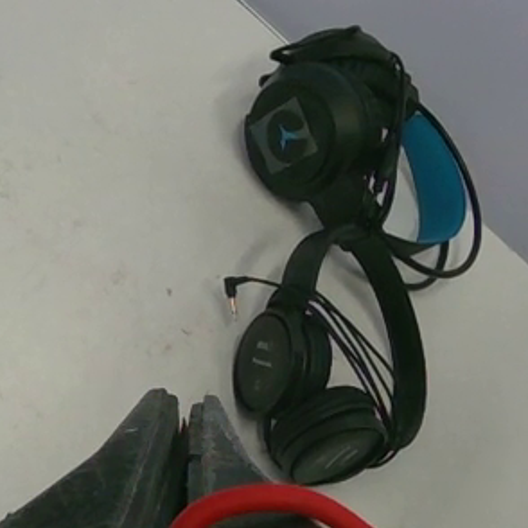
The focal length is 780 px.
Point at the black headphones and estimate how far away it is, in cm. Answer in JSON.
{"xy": [334, 426], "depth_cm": 44.8}
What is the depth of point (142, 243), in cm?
52.1
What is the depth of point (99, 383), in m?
0.46
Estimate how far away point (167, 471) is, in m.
0.12
